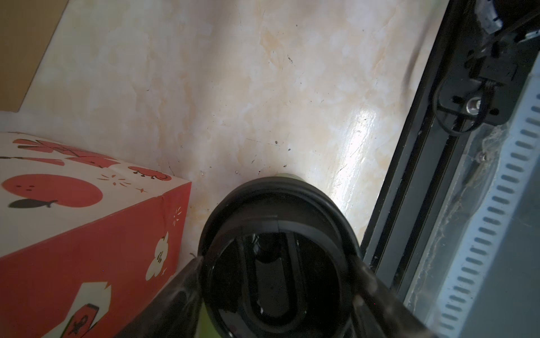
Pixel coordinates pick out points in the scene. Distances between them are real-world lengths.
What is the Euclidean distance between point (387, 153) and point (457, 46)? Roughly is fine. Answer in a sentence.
Measured in 3D, the distance from point (387, 153) to point (457, 46) is 11 centimetres.
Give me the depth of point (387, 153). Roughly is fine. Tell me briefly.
Looking through the camera, point (387, 153) is about 20 centimetres away.
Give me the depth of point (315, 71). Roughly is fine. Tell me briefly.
Point (315, 71) is at a depth of 20 centimetres.
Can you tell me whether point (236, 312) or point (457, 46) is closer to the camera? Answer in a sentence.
Between point (236, 312) and point (457, 46), the one that comes first in depth is point (236, 312).
